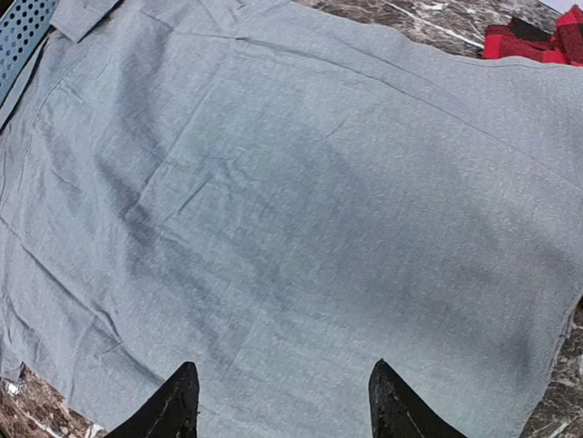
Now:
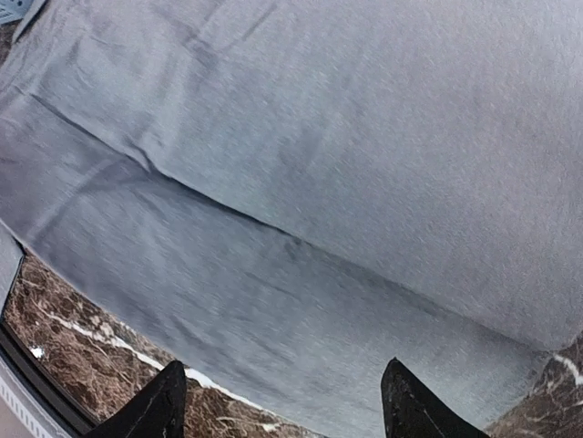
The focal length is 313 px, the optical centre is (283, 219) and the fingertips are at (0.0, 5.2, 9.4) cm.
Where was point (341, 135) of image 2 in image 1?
[265, 331]
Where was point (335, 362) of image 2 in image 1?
out of view
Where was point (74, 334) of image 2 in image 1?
[47, 435]
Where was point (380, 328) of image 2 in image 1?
out of view
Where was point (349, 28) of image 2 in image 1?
[281, 209]
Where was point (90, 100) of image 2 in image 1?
[62, 250]
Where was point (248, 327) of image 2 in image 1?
out of view
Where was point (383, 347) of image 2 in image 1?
out of view
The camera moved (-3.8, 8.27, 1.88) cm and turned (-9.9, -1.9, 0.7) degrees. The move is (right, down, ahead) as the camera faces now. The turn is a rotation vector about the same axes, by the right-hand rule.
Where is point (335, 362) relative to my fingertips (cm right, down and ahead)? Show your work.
Same point in image 1: out of view, so can't triangulate
Depth: about 16.7 cm
Right of the camera: about 3.0 cm
Down from the camera: about 8.3 cm
Offset = (right, down, depth) - fingertips = (3.0, 8.3, 16.7) - (0.0, 5.2, 9.4) = (3.0, 3.1, 7.3) cm
Would closing now pinch that exact spot? no
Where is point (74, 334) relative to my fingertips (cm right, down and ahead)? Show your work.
Same point in image 1: (47, 435)
Lens distortion: too large to triangulate
Depth: about 21.1 cm
Right of the camera: about -17.7 cm
Down from the camera: about 9.7 cm
Offset = (right, down, depth) - fingertips = (-17.7, 9.7, 21.1) - (0.0, 5.2, 9.4) = (-17.7, 4.5, 11.7) cm
Would closing now pinch that exact spot? no
